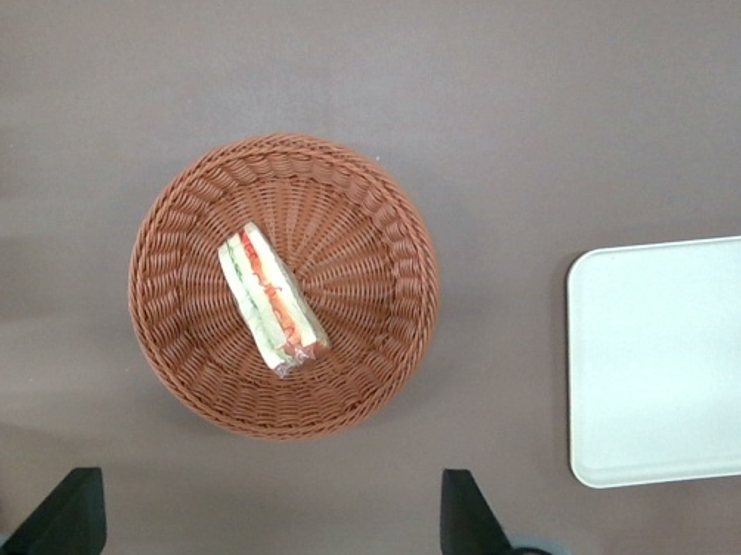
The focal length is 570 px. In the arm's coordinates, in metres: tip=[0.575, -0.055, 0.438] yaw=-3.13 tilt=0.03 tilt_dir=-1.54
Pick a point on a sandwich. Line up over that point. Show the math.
Sandwich: pixel (270, 301)
Going straight down, the gripper lands at: (304, 293)
Offset right in the image ≈ -0.029 m
Offset up in the image ≈ -0.002 m
Image right, in the arm's axes = (cos(yaw), sin(yaw)) = (cos(-3.13), sin(-3.13)) = (-1.000, -0.012)
Image up, in the arm's axes = (-sin(yaw), cos(yaw)) = (0.012, -1.000)
Move = offset right · image right + offset up · image up = -0.029 · (-1.000, -0.012) + (-0.002) · (0.012, -1.000) = (0.029, 0.002) m
Goal = tip + move = (0.575, -0.055) + (0.029, 0.002) = (0.604, -0.053) m
Distance to move = √(0.029² + 0.002²) = 0.029 m
Lined up before the move (within 0.02 m)? 0.029 ≥ 0.02, so no
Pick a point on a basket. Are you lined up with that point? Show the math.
Basket: pixel (176, 332)
Going straight down, the gripper lands at: (304, 293)
Offset right in the image ≈ -0.131 m
Offset up in the image ≈ -0.043 m
Image right, in the arm's axes = (cos(yaw), sin(yaw)) = (cos(-3.13), sin(-3.13)) = (-1.000, -0.012)
Image up, in the arm's axes = (-sin(yaw), cos(yaw)) = (0.012, -1.000)
Move = offset right · image right + offset up · image up = -0.131 · (-1.000, -0.012) + (-0.043) · (0.012, -1.000) = (0.130, 0.045) m
Goal = tip + move = (0.575, -0.055) + (0.130, 0.045) = (0.705, -0.010) m
Distance to move = √(0.130² + 0.045²) = 0.138 m
Lined up (within 0.02 m)? 0.138 ≥ 0.02, so no
